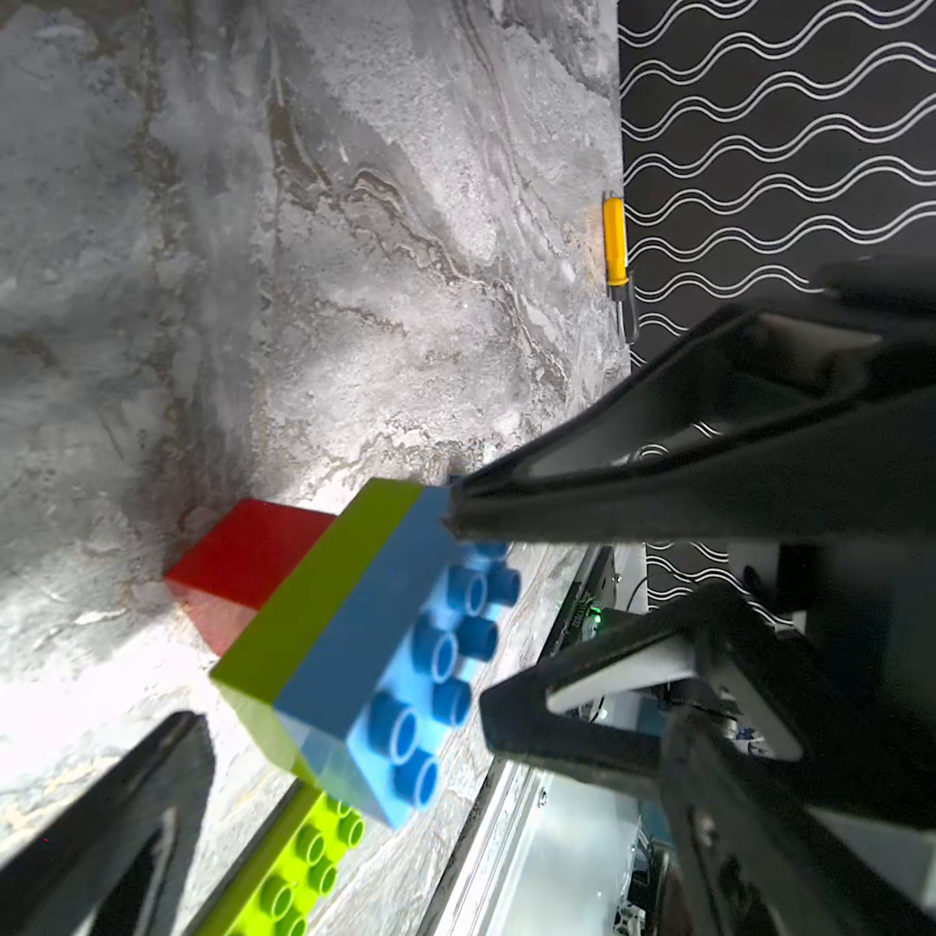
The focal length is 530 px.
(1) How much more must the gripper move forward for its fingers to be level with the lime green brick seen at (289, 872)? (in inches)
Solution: 1.3
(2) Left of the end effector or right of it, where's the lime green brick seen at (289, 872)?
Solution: left
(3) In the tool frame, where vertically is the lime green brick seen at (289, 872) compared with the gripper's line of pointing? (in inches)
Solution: 4.3 down
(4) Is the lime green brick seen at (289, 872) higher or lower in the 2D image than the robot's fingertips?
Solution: lower
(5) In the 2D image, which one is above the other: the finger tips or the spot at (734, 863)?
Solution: the finger tips
